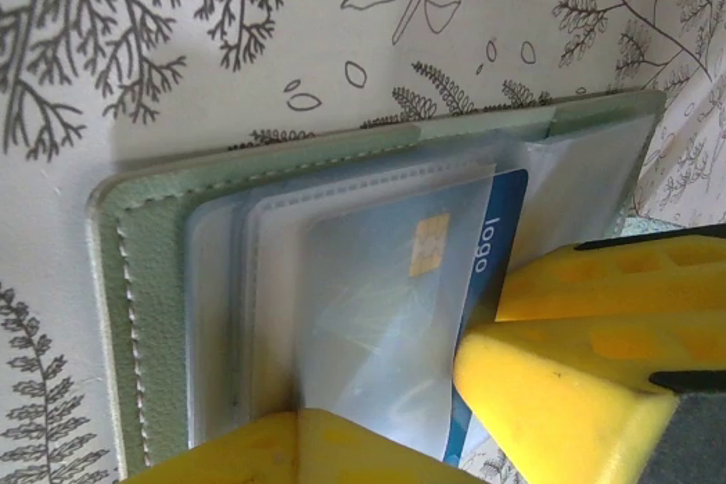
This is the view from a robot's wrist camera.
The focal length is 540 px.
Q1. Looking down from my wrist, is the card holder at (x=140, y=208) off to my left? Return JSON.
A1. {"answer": true}

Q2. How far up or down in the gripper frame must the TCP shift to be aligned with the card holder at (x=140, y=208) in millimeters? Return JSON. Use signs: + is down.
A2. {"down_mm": -46}

